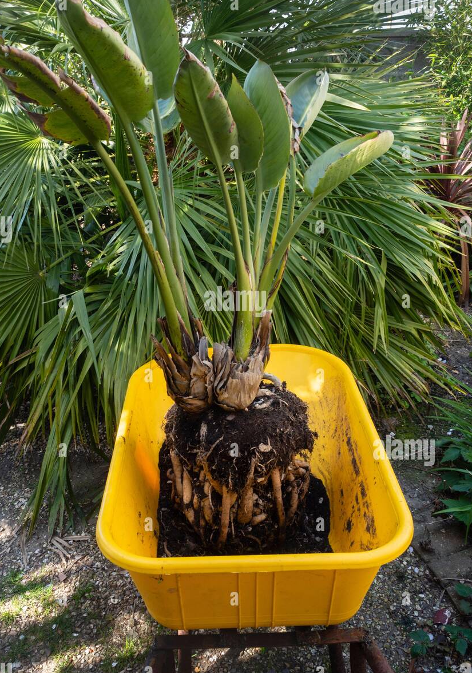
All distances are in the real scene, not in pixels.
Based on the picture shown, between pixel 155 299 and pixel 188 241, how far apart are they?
0.23 m

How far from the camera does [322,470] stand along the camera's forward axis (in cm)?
133

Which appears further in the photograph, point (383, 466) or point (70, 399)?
point (70, 399)

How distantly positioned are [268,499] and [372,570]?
306 millimetres

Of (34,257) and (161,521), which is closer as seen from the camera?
(161,521)

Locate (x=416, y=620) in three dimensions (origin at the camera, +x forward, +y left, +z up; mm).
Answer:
(1516, -537, -845)

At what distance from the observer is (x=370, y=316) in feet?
6.67

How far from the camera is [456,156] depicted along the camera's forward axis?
2.98m

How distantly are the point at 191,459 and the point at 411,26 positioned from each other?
3.55 m

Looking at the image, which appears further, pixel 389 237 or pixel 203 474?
pixel 389 237

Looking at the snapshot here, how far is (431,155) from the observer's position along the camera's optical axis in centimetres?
291

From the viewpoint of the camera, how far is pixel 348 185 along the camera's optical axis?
1.89 m

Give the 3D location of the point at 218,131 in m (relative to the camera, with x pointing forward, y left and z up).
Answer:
(0.87, 0.03, 0.36)

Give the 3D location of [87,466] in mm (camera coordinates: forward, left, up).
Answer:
(2100, 618, -538)

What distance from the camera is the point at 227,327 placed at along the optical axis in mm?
1687

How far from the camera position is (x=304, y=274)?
5.81 ft

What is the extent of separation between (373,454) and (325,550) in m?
0.32

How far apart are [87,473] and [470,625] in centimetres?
144

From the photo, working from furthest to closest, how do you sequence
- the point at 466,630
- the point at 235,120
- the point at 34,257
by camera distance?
the point at 34,257, the point at 466,630, the point at 235,120

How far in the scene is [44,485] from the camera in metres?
1.70

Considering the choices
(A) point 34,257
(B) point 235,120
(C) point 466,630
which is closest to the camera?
(B) point 235,120

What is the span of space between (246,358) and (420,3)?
6.86 ft

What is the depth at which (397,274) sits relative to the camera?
205 cm
